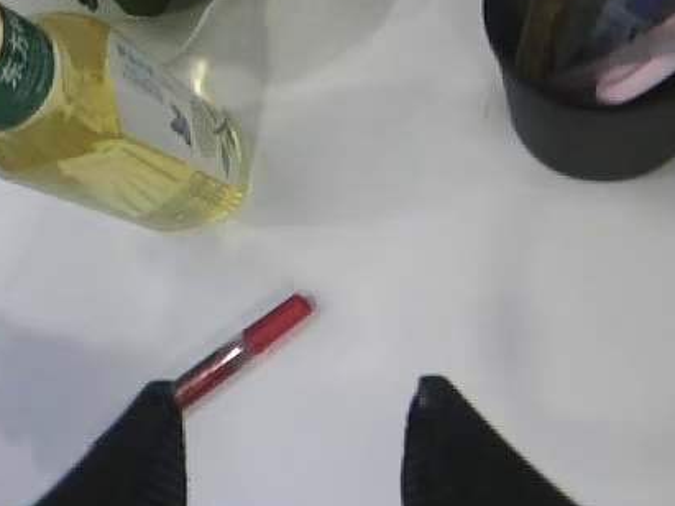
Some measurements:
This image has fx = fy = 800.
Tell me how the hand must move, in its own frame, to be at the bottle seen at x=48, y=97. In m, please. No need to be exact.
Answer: 0.08 m to the left, 0.00 m up and 0.17 m forward to get there.
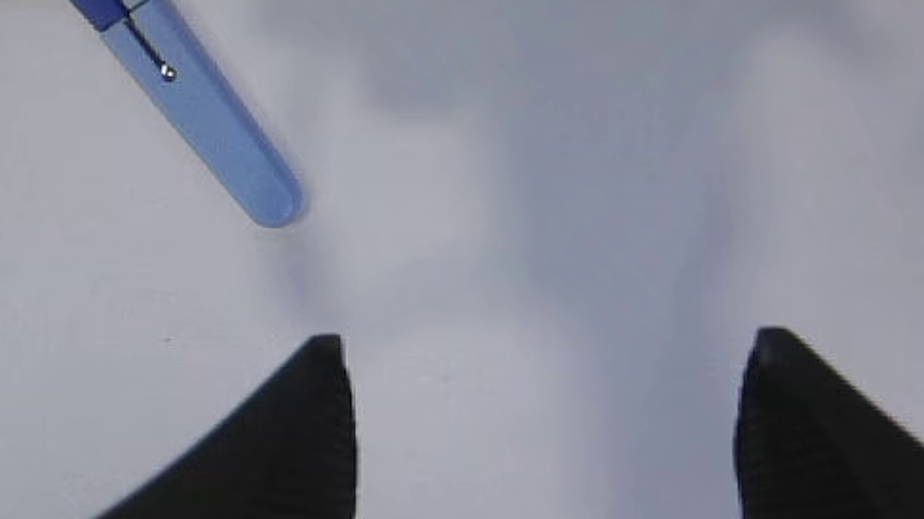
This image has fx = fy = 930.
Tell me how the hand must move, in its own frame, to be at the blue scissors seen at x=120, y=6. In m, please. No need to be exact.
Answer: 0.11 m to the left, 0.01 m up and 0.15 m forward to get there.
